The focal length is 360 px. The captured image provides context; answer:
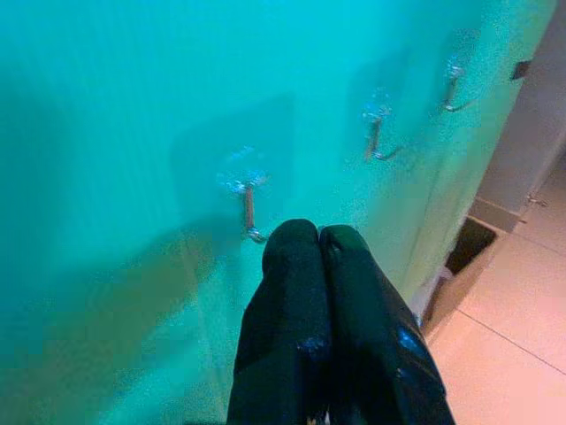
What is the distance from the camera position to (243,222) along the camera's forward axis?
0.128 m

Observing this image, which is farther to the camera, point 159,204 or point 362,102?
point 362,102

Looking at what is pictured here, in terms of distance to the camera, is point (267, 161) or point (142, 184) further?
point (267, 161)

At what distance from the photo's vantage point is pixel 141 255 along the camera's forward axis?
0.103 m

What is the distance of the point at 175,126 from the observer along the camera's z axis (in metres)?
0.093

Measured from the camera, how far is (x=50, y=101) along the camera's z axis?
0.231 feet

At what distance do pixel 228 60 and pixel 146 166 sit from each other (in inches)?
1.39

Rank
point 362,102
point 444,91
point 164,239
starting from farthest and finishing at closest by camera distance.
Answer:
point 444,91, point 362,102, point 164,239

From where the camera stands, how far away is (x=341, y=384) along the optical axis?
63 millimetres

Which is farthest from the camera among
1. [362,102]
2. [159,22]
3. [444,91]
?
[444,91]

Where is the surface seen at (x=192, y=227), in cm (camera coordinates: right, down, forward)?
(-2.9, 0.5, 11.2)

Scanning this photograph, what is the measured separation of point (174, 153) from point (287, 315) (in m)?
0.057

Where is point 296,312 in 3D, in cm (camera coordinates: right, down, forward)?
(0.2, 1.8, 6.2)

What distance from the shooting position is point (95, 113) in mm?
77

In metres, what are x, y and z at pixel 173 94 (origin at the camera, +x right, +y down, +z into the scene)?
(-0.028, -0.029, 0.089)

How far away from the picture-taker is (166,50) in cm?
8.2

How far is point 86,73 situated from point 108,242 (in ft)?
0.136

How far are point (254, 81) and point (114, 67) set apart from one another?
4.0 centimetres

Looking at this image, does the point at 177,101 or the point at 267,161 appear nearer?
the point at 177,101

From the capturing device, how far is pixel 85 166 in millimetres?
80

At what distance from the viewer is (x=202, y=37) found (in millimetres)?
87

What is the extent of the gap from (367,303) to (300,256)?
0.71 inches
